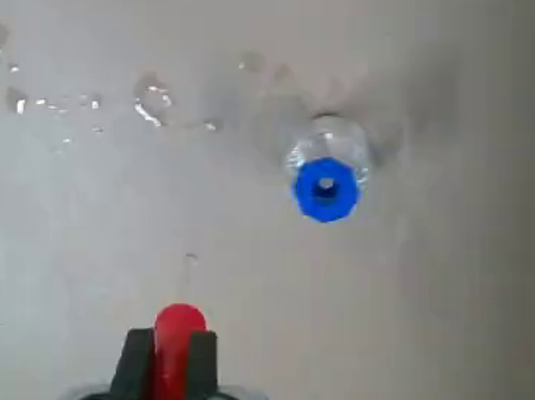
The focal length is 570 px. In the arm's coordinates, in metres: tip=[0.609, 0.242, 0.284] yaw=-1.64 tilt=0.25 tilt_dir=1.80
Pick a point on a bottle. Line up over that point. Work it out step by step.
Bottle: at (326, 179)
Going straight down, the gripper lands at: (283, 164)
Error right in the picture: about 0.034 m
Error up in the picture: about 0.009 m, ignoring height (the point only appears below the landing spot because of the viewpoint)
Picture right, in the arm's axes = (cos(yaw), sin(yaw)) = (cos(-1.64), sin(-1.64)) = (-0.069, -0.998)
Picture up, in the arm's axes = (-sin(yaw), cos(yaw)) = (0.998, -0.069)
Move = error right * picture right + error up * picture up = 0.034 * (-0.069, -0.998) + 0.009 * (0.998, -0.069) = (0.007, -0.035) m
Goal = tip + move = (0.609, 0.242) + (0.007, -0.035) = (0.616, 0.207) m
Length of the move = sqrt(0.007^2 + (-0.035)^2) = 0.036 m
Lined up before moving (within 0.02 m)? 0.036 >= 0.02, so no
